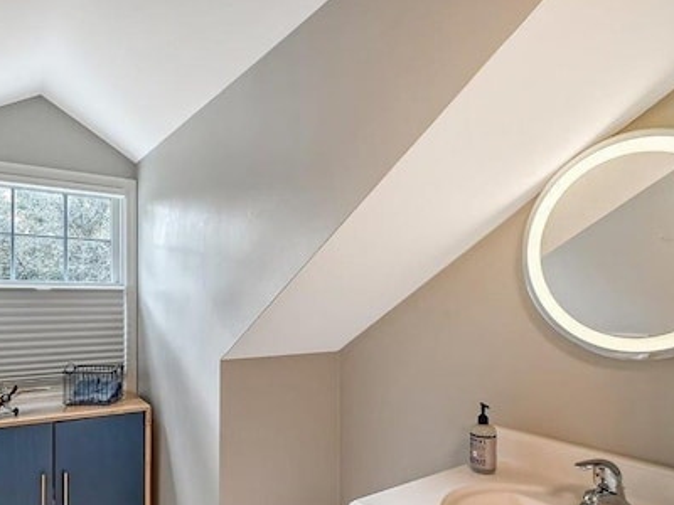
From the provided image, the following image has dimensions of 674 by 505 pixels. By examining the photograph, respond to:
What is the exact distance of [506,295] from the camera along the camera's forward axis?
1.53m

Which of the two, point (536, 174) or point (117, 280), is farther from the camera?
point (117, 280)

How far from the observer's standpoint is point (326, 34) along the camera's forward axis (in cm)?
138

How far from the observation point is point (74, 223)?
102 inches

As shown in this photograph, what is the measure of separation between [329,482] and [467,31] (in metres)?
1.79

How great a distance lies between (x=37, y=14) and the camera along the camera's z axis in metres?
1.66

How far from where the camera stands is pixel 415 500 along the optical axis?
1.20 meters

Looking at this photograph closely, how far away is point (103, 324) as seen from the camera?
2.58 m

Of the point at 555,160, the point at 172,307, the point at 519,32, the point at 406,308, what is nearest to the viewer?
the point at 519,32

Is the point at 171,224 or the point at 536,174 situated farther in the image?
the point at 171,224

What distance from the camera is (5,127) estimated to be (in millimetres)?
2400

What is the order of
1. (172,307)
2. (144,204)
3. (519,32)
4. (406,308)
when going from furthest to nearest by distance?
(144,204) → (172,307) → (406,308) → (519,32)

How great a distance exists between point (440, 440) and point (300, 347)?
629mm

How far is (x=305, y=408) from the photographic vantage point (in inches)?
77.0

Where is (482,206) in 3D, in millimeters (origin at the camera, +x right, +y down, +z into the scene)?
(428, -132, 1460)

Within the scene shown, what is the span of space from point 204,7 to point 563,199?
1231 millimetres

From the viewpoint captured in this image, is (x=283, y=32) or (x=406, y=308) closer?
(x=283, y=32)

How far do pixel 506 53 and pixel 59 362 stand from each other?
255 cm

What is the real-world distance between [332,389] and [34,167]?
6.43 feet

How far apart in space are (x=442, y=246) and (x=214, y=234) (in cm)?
87

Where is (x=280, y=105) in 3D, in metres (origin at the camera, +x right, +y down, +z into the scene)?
(-0.19, -0.47, 1.54)

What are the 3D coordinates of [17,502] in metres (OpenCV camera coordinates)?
(-1.42, 1.11, 1.91)

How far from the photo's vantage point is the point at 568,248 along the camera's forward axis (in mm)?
1429
